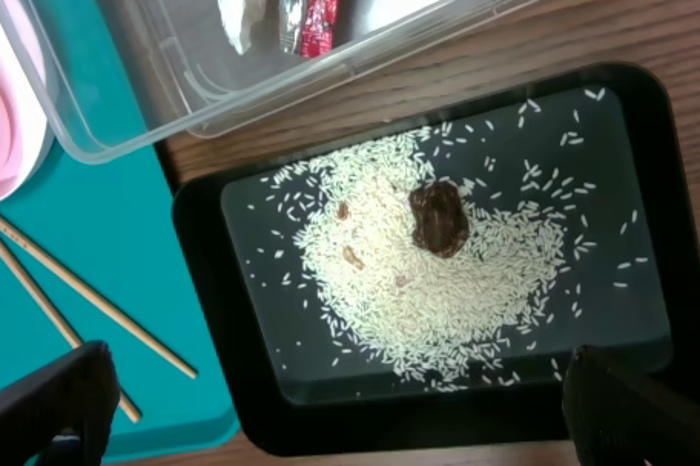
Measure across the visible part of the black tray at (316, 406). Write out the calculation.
Physical size ≈ 28.2 cm
Edges: (210, 329), (693, 230)
Size in the image = √((693 − 210)² + (329 − 230)²) = 493 px
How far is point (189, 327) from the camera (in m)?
0.367
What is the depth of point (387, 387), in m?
0.330
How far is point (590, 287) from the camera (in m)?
0.281
